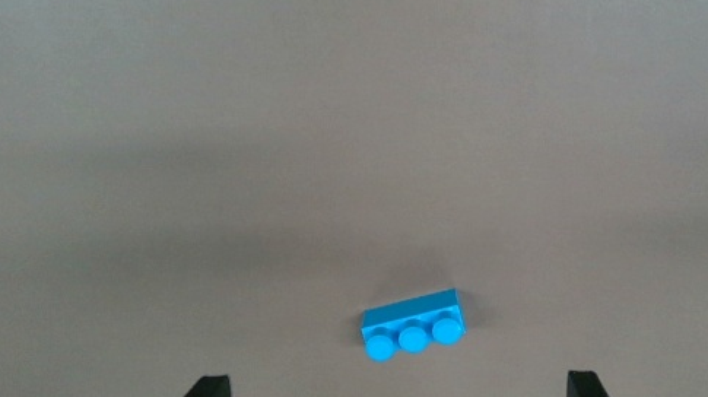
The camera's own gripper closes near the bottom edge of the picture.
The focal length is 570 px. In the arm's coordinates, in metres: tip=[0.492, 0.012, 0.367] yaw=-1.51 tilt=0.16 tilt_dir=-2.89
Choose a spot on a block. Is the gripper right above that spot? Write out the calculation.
Block: pixel (406, 324)
Spot straight below the gripper: (413, 138)
Error right in the picture ≈ -0.011 m
Error up in the picture ≈ -0.167 m
Picture right, in the arm's axes = (cos(yaw), sin(yaw)) = (cos(-1.51), sin(-1.51)) = (0.061, -0.998)
Picture up, in the arm's axes = (-sin(yaw), cos(yaw)) = (0.998, 0.061)
Move = error right * picture right + error up * picture up = -0.011 * (0.061, -0.998) + (-0.167) * (0.998, 0.061) = (-0.167, 0.001) m
Goal = tip + move = (0.492, 0.012) + (-0.167, 0.001) = (0.325, 0.013) m
Length of the move = sqrt((-0.167)^2 + 0.001^2) = 0.167 m
Lined up (within 0.02 m)? 0.167 >= 0.02, so no
